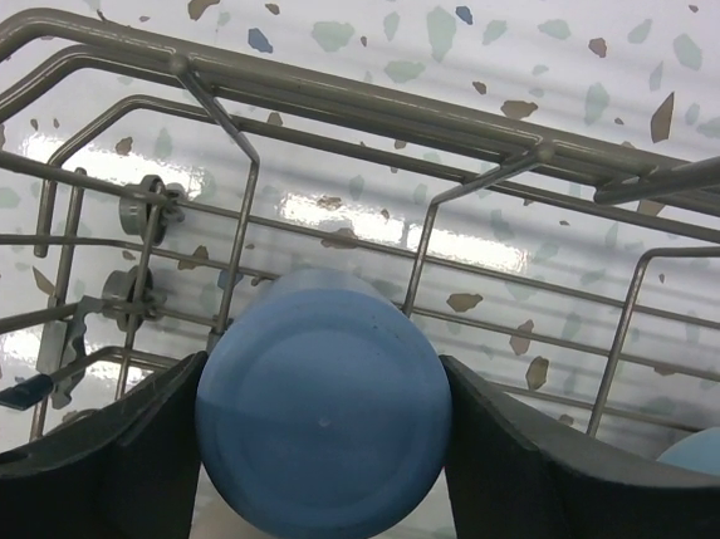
Can the hand, opened 4 cm, get around the blue tumbler near (324, 403)? Answer: no
depth from camera for the blue tumbler near (324, 403) Answer: The distance from the camera to the blue tumbler near (324, 403) is 11.2 cm.
